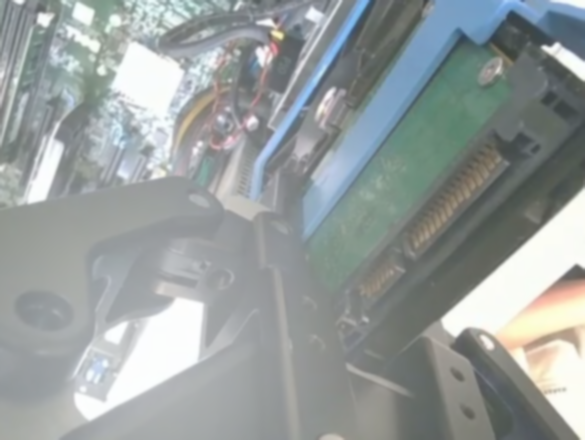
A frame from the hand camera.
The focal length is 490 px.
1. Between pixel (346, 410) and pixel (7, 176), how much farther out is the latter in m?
0.380 m
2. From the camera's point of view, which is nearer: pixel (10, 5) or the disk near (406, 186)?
The disk near (406, 186)
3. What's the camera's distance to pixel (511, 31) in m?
0.092 m
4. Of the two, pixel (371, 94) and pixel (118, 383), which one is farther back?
Pixel (118, 383)
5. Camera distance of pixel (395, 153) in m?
0.110 m
